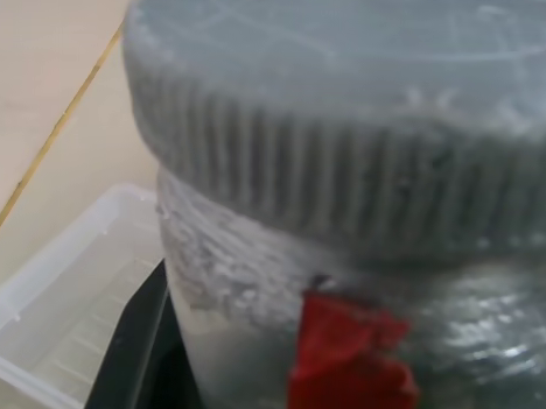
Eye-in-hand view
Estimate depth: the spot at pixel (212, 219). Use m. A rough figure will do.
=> approximately 0.07 m
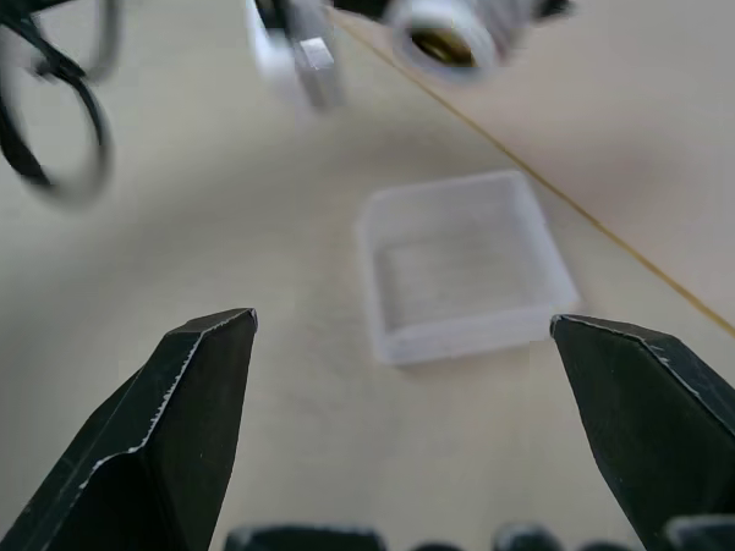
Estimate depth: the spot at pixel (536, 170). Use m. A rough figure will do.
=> approximately 0.34 m
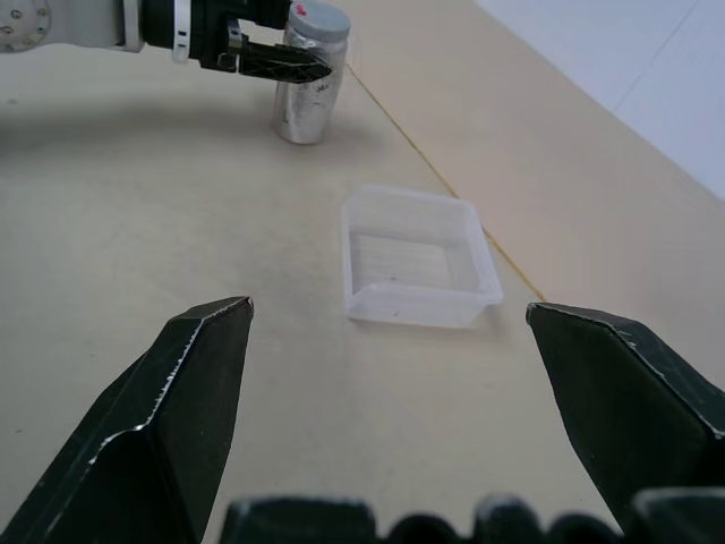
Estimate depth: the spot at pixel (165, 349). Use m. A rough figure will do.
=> approximately 0.07 m
